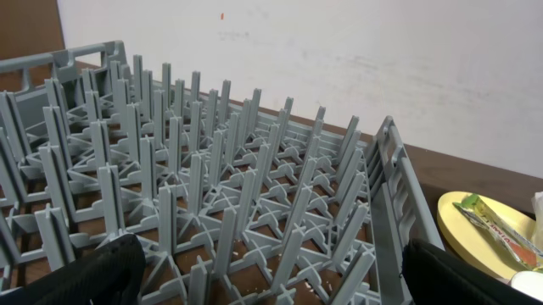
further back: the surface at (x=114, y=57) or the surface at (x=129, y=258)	the surface at (x=114, y=57)
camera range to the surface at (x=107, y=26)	577 millimeters
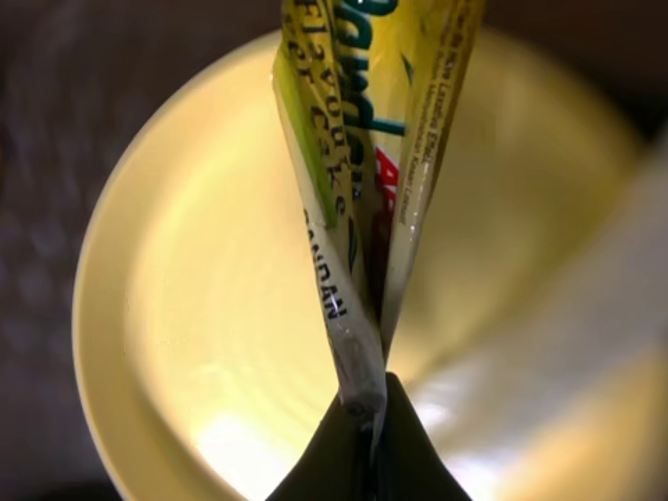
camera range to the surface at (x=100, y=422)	139 millimeters
